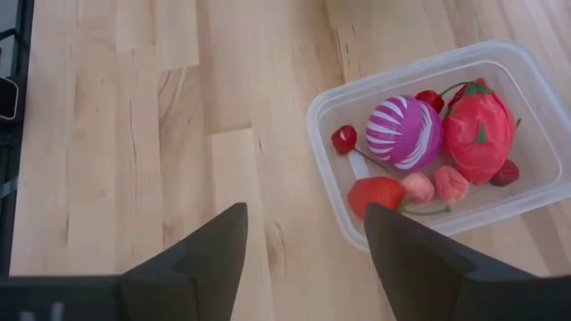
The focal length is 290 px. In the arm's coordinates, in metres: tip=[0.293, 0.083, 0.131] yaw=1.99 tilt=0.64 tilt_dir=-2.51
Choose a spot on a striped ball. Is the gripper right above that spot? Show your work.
Striped ball: at (403, 132)
Going straight down, the gripper lands at: (321, 228)
Gap right in the image ≈ 0.062 m
Gap up in the image ≈ 0.066 m
Image right, in the arm's axes = (cos(yaw), sin(yaw)) = (cos(1.99), sin(1.99)) = (-0.407, 0.913)
Image up, in the arm's axes = (-sin(yaw), cos(yaw)) = (-0.913, -0.407)
Move = gap right * image right + gap up * image up = 0.062 * (-0.407, 0.913) + 0.066 * (-0.913, -0.407) = (-0.085, 0.030) m
New position = tip + move = (0.293, 0.083) + (-0.085, 0.030) = (0.208, 0.113) m
Distance to move = sqrt((-0.085)^2 + 0.030^2) = 0.090 m
Lined up (within 0.02 m)? 0.090 >= 0.02, so no
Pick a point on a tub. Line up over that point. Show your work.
Tub: at (332, 107)
Going straight down, the gripper lands at: (321, 228)
Gap right in the image ≈ 0.013 m
Gap up in the image ≈ 0.109 m
Image right, in the arm's axes = (cos(yaw), sin(yaw)) = (cos(1.99), sin(1.99)) = (-0.407, 0.913)
Image up, in the arm's axes = (-sin(yaw), cos(yaw)) = (-0.913, -0.407)
Move = gap right * image right + gap up * image up = 0.013 * (-0.407, 0.913) + 0.109 * (-0.913, -0.407) = (-0.105, -0.032) m
New position = tip + move = (0.293, 0.083) + (-0.105, -0.032) = (0.188, 0.051) m
Distance to move = sqrt((-0.105)^2 + (-0.032)^2) = 0.110 m
Already lined up (within 0.02 m)? 0.110 >= 0.02, so no
